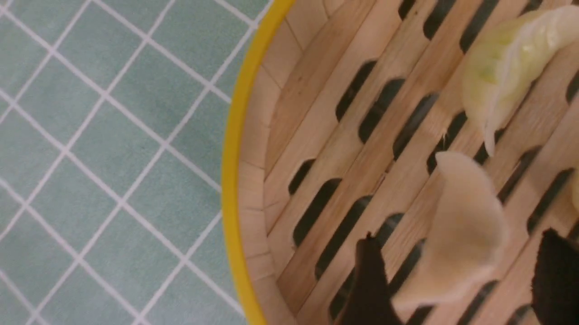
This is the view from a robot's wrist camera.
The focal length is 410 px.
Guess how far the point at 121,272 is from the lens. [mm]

233 millimetres.

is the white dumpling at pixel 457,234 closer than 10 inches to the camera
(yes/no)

Yes.

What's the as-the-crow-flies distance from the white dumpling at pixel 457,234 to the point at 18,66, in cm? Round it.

28 centimetres.

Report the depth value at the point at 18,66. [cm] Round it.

27 centimetres.

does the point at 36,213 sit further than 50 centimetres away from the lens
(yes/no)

No.

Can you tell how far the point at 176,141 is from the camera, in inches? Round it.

9 inches.

